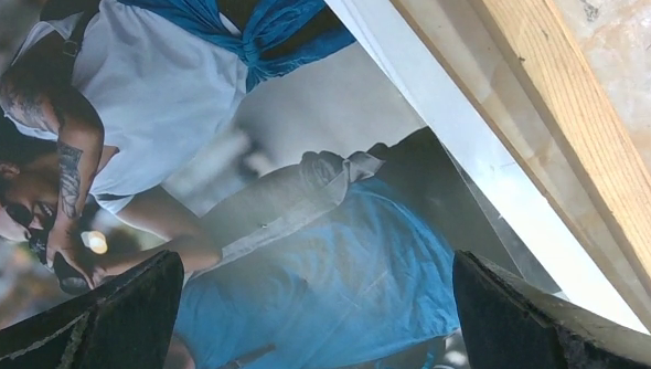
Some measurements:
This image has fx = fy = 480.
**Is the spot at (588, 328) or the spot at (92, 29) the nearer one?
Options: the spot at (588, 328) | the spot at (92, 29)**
the spot at (588, 328)

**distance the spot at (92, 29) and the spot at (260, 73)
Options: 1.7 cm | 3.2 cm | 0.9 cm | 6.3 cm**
6.3 cm

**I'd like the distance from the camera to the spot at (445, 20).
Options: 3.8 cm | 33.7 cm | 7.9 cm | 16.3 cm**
16.3 cm

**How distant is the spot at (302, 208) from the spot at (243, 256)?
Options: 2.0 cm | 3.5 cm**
3.5 cm

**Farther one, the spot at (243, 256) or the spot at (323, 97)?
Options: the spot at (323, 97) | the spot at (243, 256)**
the spot at (243, 256)

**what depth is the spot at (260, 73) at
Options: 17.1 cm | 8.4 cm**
17.1 cm

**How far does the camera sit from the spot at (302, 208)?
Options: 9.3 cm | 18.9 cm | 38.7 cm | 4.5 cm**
18.9 cm

